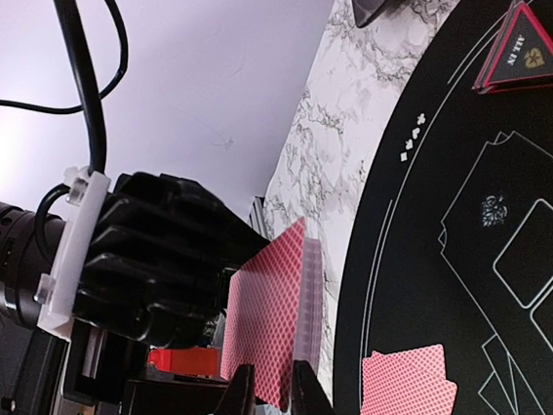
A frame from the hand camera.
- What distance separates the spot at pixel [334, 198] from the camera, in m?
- 0.355 metres
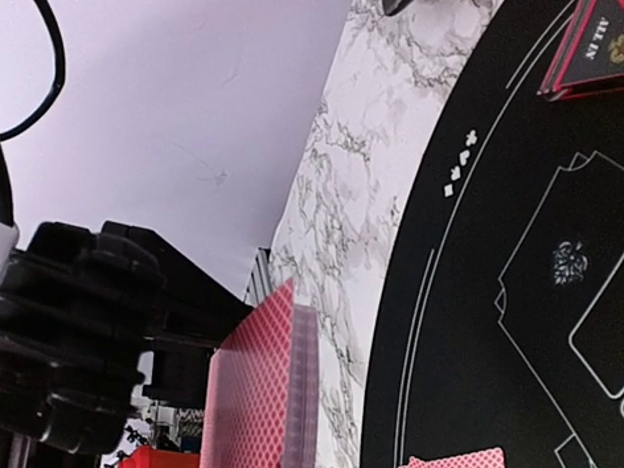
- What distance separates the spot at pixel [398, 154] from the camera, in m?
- 0.320 metres
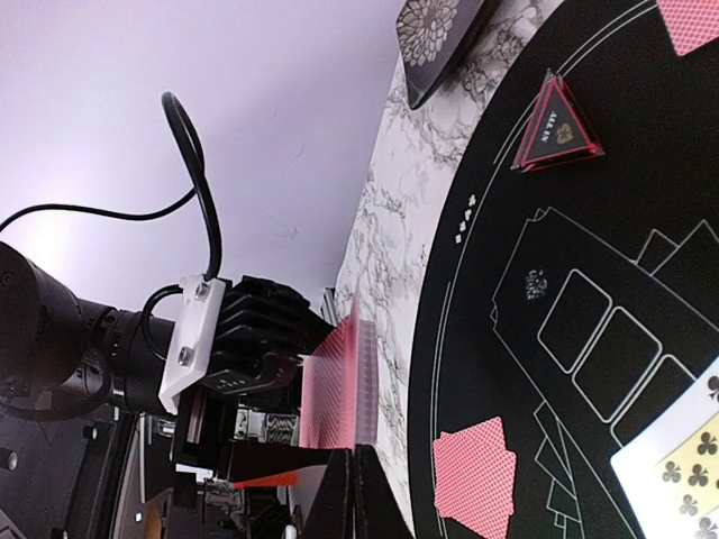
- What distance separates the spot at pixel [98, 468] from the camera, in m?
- 3.160 metres
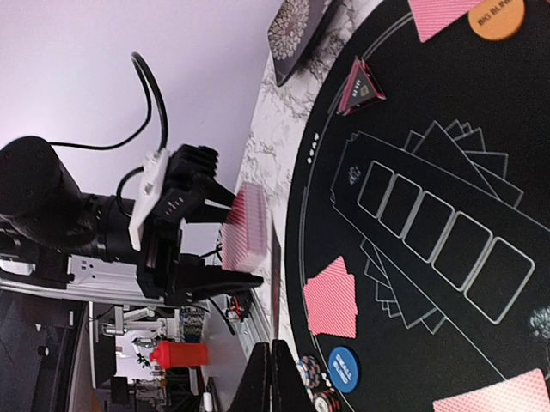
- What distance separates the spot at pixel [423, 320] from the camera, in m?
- 0.189 metres
